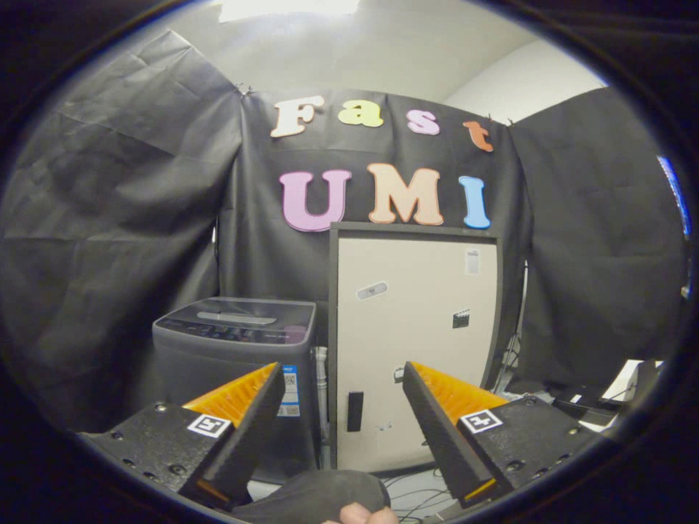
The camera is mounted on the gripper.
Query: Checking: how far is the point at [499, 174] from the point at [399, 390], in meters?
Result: It comes to 1.278 m.
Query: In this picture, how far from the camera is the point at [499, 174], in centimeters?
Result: 103.7 cm from the camera.
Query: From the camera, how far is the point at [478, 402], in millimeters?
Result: It's about 80 mm away.
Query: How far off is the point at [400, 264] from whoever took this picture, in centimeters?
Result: 42.3 cm from the camera.
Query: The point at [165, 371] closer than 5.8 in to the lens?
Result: No.
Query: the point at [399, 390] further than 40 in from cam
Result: No.
